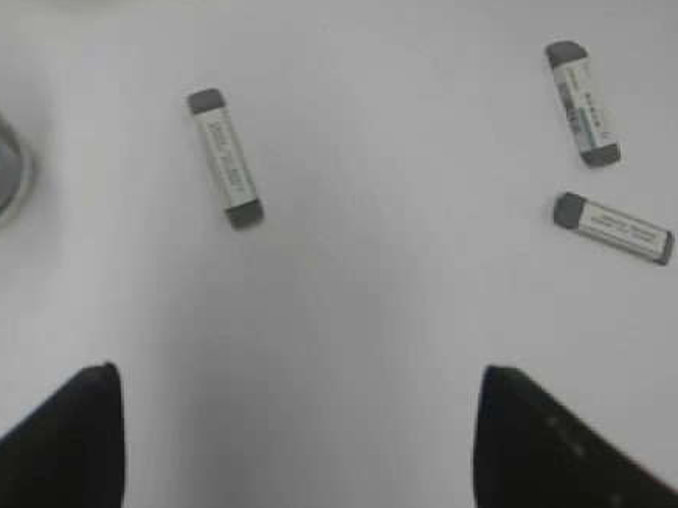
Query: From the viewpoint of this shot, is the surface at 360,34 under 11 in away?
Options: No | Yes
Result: No
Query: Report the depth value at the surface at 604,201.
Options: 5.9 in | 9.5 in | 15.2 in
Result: 15.2 in
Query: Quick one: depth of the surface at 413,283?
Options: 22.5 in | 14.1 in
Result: 14.1 in
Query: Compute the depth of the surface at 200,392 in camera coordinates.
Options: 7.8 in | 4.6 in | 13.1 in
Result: 13.1 in
